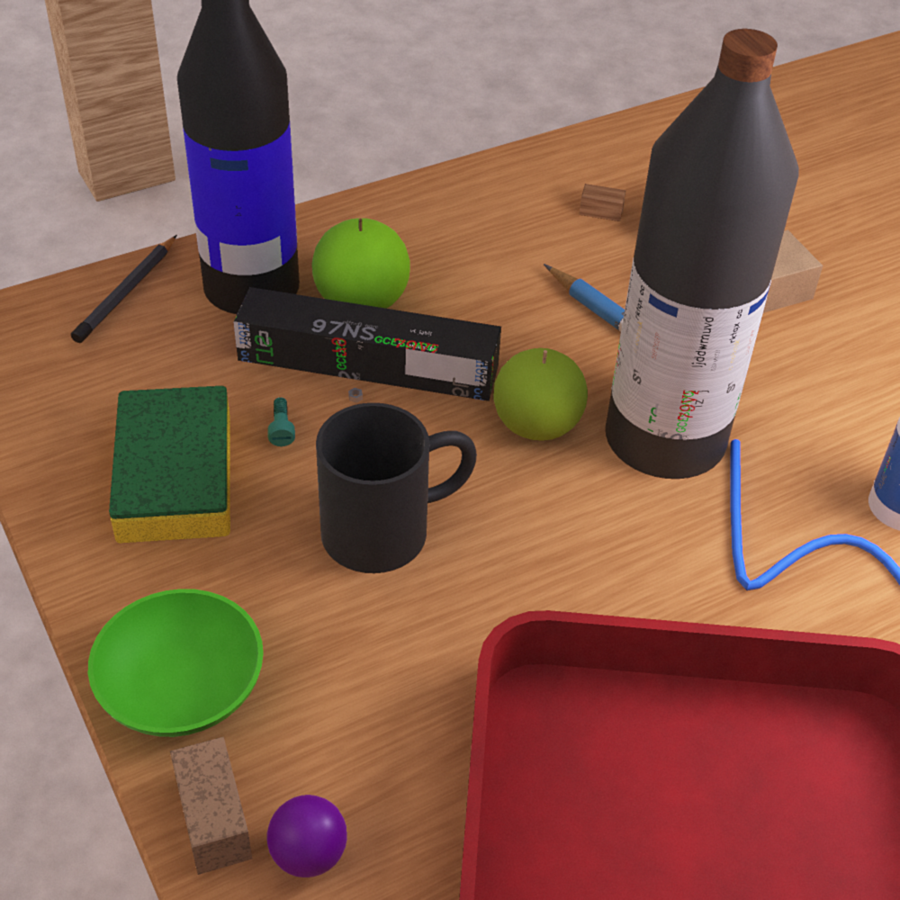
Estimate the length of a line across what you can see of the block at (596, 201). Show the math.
Actual size ≈ 3.5 cm
Endpoints: (582, 199), (622, 205)
Size in pixels = √((622 - 582)² + (205 - 199)²) = 40 px
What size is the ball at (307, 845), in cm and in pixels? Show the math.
Actual size ≈ 4.2 cm
Endpoints: (307, 795), (307, 877)
Size in pixels = 877 - 795 = 82 px
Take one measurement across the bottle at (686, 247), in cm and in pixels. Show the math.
Actual size ≈ 8.5 cm
Endpoints: (637, 235), (772, 270)
Size in pixels = √((772 - 637)² + (270 - 235)²) = 139 px
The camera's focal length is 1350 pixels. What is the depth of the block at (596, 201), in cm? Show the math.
Distance from the camera = focal length × actual size / size in pixels = 1350 × 3.5 / 40 = 118.1 cm
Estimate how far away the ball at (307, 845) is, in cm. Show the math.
Distance from the camera = focal length × actual size / size in pixels = 1350 × 4.2 / 82 = 69.1 cm
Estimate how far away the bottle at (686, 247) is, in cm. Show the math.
Distance from the camera = focal length × actual size / size in pixels = 1350 × 8.5 / 139 = 82.6 cm
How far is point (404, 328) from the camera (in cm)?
98.1
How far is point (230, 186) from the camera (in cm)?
95.9
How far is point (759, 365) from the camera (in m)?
1.026
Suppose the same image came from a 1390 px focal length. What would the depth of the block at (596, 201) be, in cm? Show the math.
Distance from the camera = focal length × actual size / size in pixels = 1390 × 3.5 / 40 = 121.6 cm
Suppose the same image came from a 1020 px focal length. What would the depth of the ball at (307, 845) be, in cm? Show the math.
Distance from the camera = focal length × actual size / size in pixels = 1020 × 4.2 / 82 = 52.2 cm
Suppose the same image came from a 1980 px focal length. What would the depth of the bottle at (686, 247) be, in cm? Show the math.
Distance from the camera = focal length × actual size / size in pixels = 1980 × 8.5 / 139 = 121.1 cm
